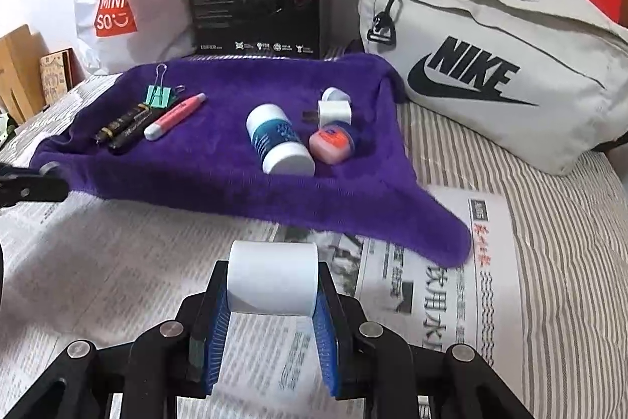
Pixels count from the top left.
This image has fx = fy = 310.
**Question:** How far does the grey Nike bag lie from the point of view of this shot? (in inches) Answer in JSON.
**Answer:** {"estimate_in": 8.4}

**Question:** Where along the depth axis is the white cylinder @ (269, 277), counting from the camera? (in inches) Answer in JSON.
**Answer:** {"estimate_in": 4.1}

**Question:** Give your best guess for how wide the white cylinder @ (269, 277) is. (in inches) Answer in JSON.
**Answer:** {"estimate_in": 1.2}

